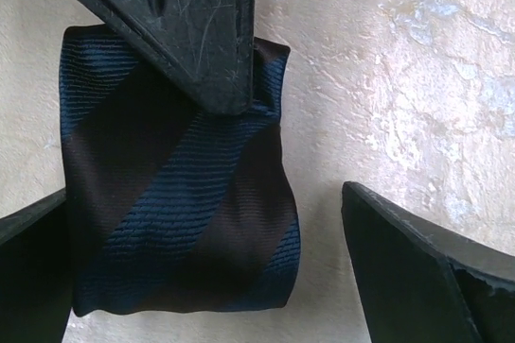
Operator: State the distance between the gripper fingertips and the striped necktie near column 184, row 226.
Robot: 4.7 cm.
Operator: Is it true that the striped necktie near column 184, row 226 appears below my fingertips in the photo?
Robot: Yes.
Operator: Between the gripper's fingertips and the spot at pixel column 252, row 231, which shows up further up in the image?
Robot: The gripper's fingertips.
